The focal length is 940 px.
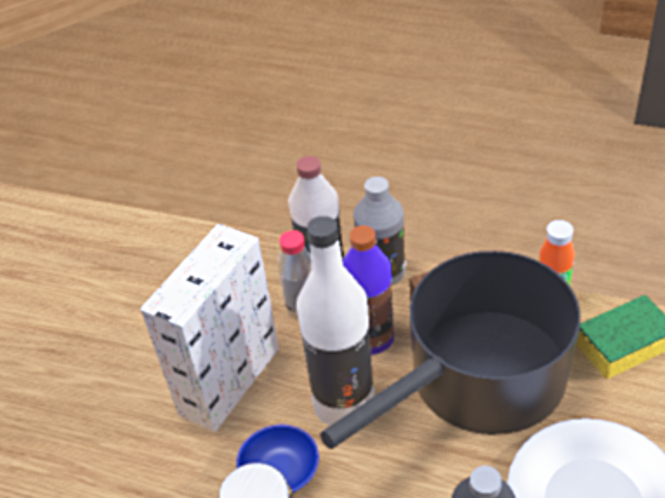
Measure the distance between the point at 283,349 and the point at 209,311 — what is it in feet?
0.677

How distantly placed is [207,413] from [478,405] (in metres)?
0.319

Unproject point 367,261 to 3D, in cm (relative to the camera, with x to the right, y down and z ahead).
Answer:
(4.1, 1.4, 109.9)

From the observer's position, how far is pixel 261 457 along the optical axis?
1.100 meters

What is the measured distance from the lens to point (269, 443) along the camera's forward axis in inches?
43.60

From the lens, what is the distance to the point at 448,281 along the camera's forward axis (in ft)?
3.850

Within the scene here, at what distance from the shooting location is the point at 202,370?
3.487ft

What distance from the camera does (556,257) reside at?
1.149 metres

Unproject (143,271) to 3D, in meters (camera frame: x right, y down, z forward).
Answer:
(-0.266, 0.033, 1.342)

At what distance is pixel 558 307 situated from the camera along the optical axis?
3.754 feet

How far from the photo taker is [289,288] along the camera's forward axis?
1.213 metres

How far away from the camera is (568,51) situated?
283.0 cm

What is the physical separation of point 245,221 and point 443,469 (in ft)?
4.650

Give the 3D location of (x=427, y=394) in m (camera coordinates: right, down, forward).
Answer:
(0.115, 0.175, 1.114)

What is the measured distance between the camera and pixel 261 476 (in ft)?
3.113
